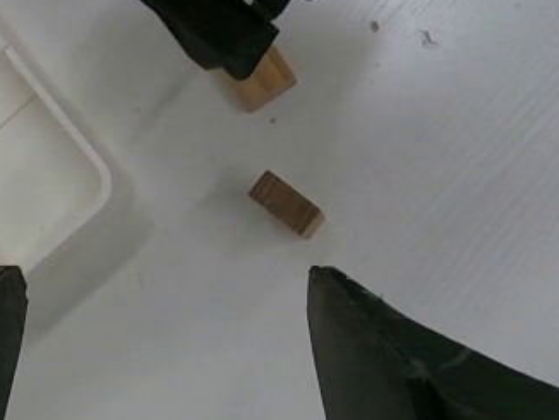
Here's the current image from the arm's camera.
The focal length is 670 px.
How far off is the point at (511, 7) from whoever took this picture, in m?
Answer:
0.350 m
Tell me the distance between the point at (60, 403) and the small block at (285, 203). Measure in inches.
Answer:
6.9 in
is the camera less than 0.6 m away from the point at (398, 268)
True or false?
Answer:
True
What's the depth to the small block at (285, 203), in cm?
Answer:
29.4 cm
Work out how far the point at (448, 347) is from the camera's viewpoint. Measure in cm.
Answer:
10.0 cm
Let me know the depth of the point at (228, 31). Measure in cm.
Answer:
23.3 cm
